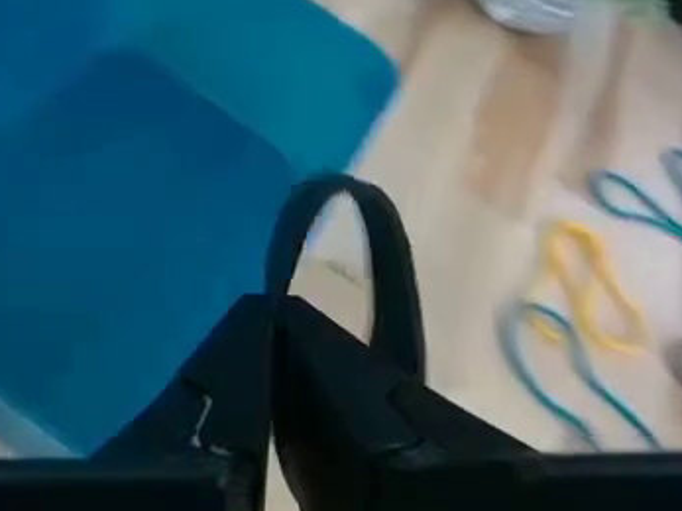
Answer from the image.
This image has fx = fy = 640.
(1) From where this photo was taken, how far away is the spot at pixel <382, 150>?
A. 1.315 m B. 0.322 m C. 0.651 m D. 2.657 m
Solution: B
(2) Can you see whether the spot at pixel <598, 443> or the spot at pixel <468, 107> is farther from the camera?
A. the spot at pixel <468, 107> B. the spot at pixel <598, 443>
Solution: A
(3) The spot at pixel <75, 52> or the spot at pixel <586, 228>, which one's closer?
A. the spot at pixel <586, 228> B. the spot at pixel <75, 52>
Solution: B
(4) How far is the spot at pixel <474, 425> from where the picture was taken?
A. 0.068 m B. 0.037 m
Solution: A
